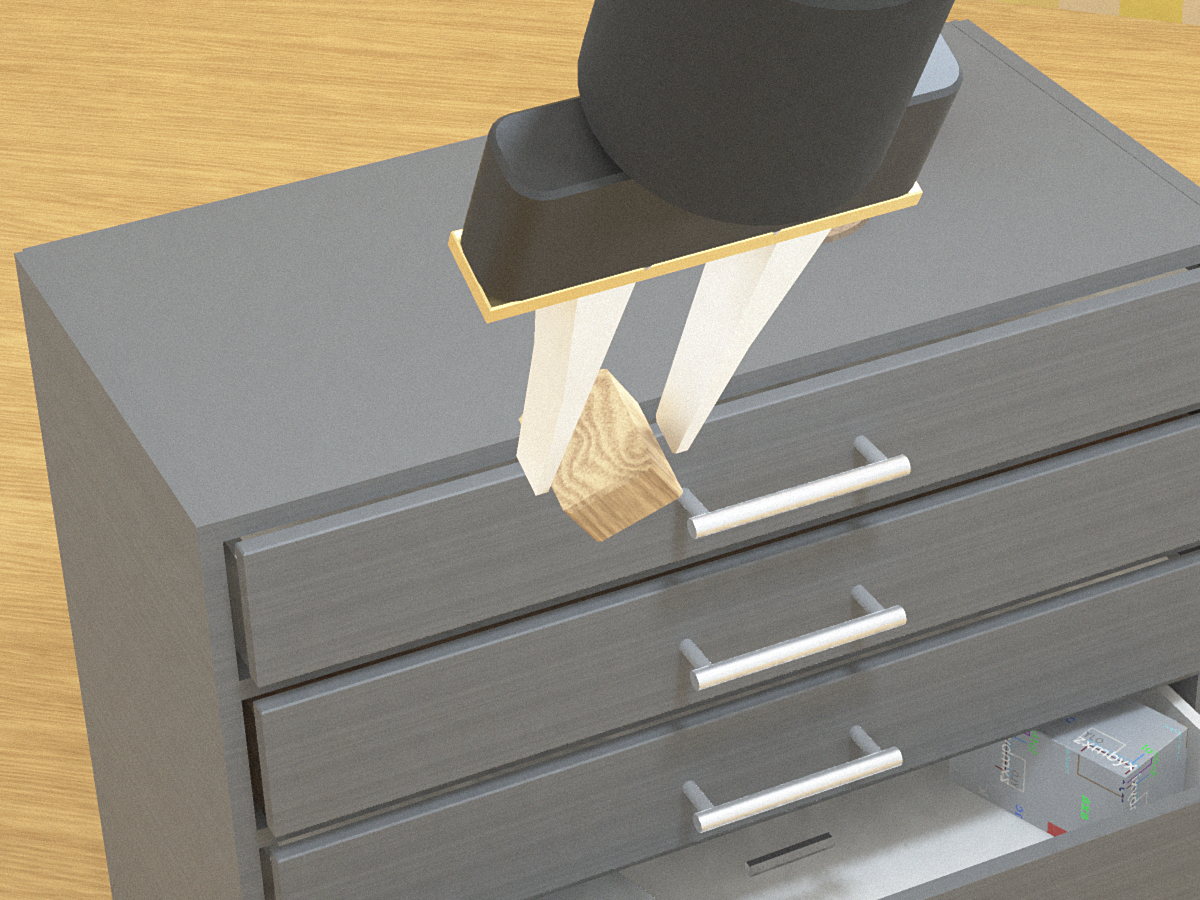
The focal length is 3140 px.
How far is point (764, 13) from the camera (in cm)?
61.8
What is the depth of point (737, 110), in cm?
64.4
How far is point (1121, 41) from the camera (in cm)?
304.1
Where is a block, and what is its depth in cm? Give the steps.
Position in the image: (612, 464)
Endpoints: (552, 482), (650, 428)
Size in pixels = √((650 - 552)² + (482 - 428)²) = 112 px
Real size ≈ 3.1 cm
Depth = focal length × real size / size in pixels = 3140 × 3.1 / 112 = 86.9 cm
